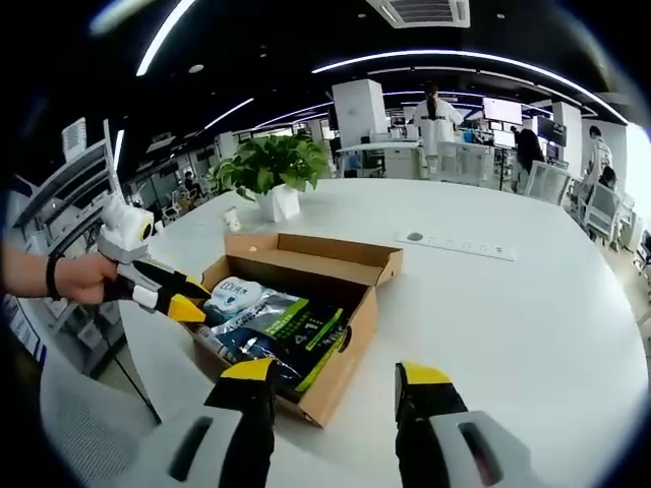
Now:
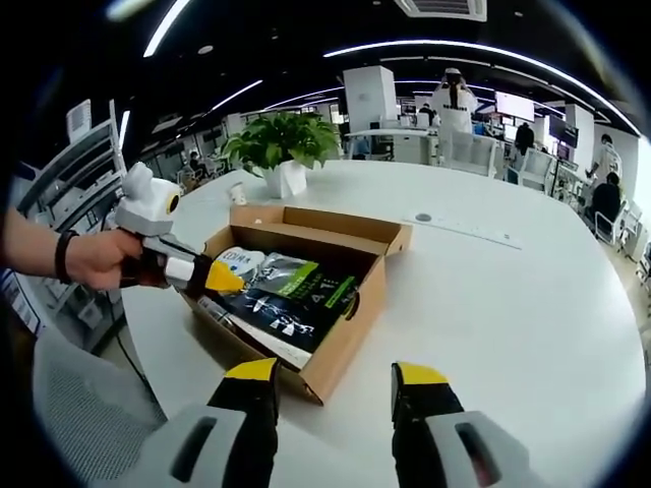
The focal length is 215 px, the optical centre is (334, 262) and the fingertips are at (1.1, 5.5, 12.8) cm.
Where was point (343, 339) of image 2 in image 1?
[337, 370]
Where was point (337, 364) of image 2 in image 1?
[332, 394]
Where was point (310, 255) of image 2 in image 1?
[302, 289]
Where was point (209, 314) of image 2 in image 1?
[209, 344]
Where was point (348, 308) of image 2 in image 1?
[339, 342]
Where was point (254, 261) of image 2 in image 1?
[251, 293]
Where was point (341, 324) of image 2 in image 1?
[334, 357]
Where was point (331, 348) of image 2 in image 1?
[326, 379]
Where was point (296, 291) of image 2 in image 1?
[282, 330]
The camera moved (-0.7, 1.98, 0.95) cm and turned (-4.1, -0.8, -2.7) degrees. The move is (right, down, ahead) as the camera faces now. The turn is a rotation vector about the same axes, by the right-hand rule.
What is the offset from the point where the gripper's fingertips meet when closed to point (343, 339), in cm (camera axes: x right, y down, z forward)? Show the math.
Match in image 1: (337, 370)
Lens distortion: too large to triangulate
Depth by eye ≈ 18.0 cm
Right of the camera ≈ 0.8 cm
Down from the camera ≈ 6.7 cm
Offset = (right, down, depth) - fingertips = (0.8, 6.7, 18.0) - (1.1, 5.5, 12.8) = (-0.3, 1.2, 5.2) cm
Between the fingers? no
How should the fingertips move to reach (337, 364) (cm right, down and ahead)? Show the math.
Match in image 1: (332, 394)
Lens distortion: too large to triangulate
Depth by eye ≈ 18.4 cm
Right of the camera ≈ 0.2 cm
Down from the camera ≈ 9.5 cm
Offset = (right, down, depth) - fingertips = (0.2, 9.5, 18.4) - (1.1, 5.5, 12.8) = (-0.9, 4.0, 5.6) cm
Between the fingers? no
